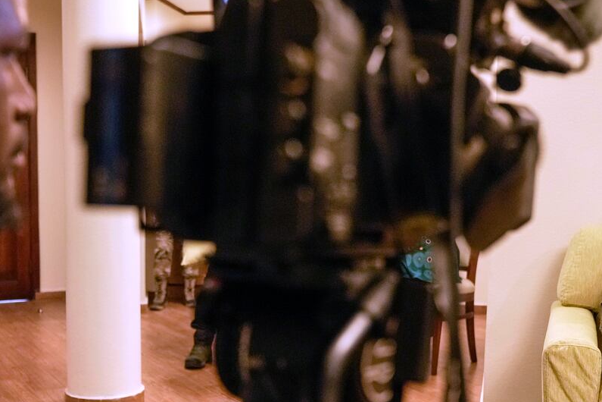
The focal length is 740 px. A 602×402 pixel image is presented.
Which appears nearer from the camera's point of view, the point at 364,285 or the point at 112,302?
the point at 364,285

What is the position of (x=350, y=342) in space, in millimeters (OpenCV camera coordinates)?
(30, 86, 445)

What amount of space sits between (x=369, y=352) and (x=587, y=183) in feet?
8.73

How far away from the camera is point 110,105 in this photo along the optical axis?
49 centimetres

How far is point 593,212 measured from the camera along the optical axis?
2906 mm

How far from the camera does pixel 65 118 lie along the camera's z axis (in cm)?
418

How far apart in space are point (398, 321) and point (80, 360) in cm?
282

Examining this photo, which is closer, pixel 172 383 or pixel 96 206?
pixel 96 206

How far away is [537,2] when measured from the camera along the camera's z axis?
599mm

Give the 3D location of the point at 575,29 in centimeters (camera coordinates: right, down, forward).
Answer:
(21, -13, 59)

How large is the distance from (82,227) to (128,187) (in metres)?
2.67

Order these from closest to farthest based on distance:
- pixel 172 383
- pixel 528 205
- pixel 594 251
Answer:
1. pixel 528 205
2. pixel 594 251
3. pixel 172 383

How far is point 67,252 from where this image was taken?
10.1ft

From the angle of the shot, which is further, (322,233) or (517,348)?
(517,348)

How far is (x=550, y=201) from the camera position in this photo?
2928 millimetres

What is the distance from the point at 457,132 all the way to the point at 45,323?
5.18 m

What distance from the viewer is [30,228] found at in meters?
6.21

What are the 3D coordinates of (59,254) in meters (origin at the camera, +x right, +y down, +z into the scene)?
(-2.08, 0.47, 6.39)

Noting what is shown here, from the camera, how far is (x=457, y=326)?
0.46 metres

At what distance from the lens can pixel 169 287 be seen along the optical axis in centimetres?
617

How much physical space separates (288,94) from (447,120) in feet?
0.41

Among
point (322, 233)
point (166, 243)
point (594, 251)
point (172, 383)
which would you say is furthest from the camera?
point (166, 243)
